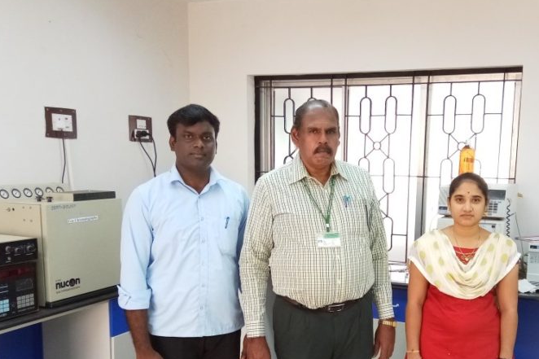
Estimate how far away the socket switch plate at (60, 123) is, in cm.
286.7
